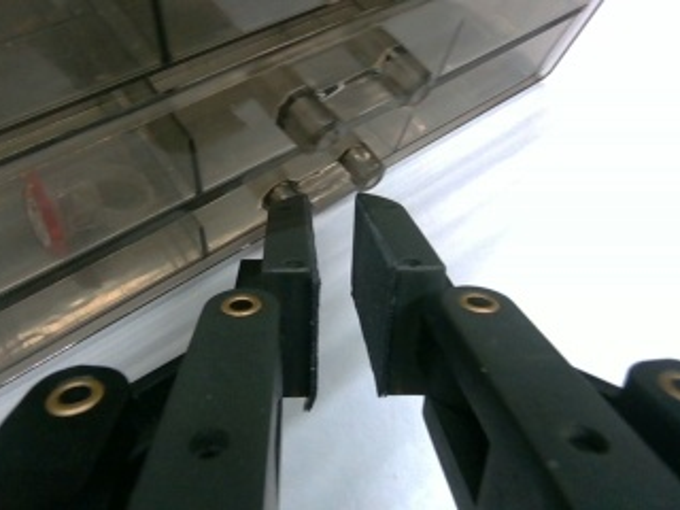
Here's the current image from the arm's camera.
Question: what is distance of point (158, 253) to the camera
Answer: 11.0 cm.

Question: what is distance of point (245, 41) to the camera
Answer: 7.5 cm.

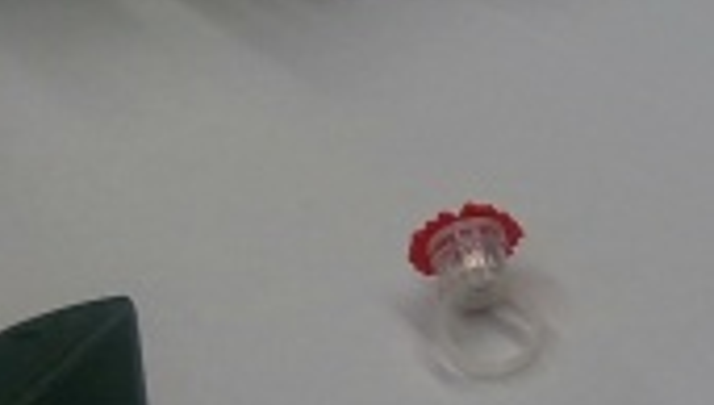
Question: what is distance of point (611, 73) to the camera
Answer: 26.2 cm.

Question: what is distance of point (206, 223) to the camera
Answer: 22.5 cm.

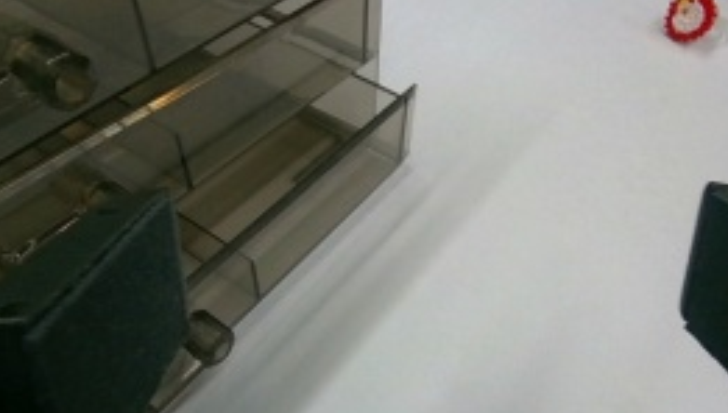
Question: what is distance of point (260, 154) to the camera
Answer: 17.7 cm.

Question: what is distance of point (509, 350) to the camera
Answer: 17.2 cm.

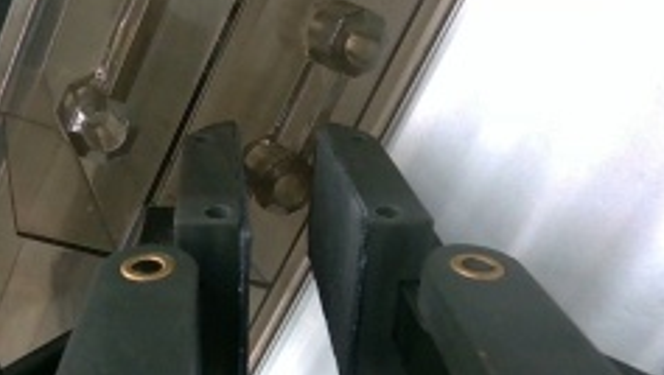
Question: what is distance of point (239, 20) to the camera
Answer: 9.5 cm.

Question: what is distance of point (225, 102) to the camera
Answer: 9.4 cm.

